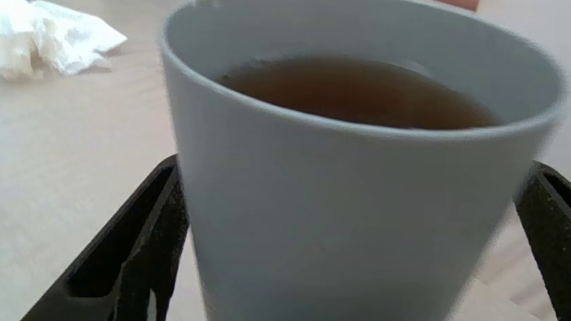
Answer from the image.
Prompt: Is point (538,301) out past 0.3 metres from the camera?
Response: nope

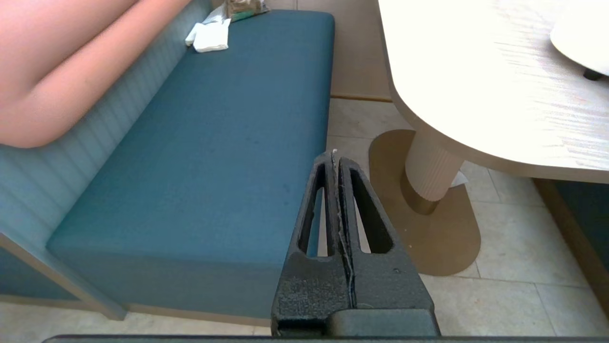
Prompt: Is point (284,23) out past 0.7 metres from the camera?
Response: yep

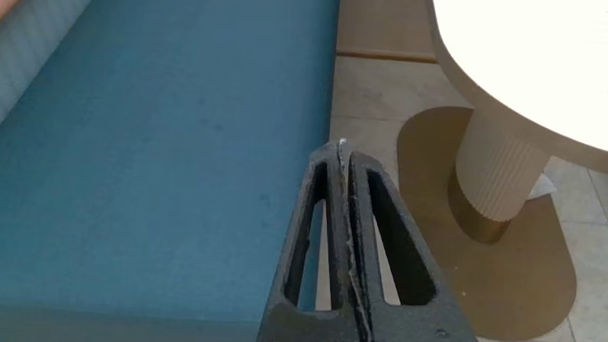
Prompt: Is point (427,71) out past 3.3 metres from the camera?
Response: nope

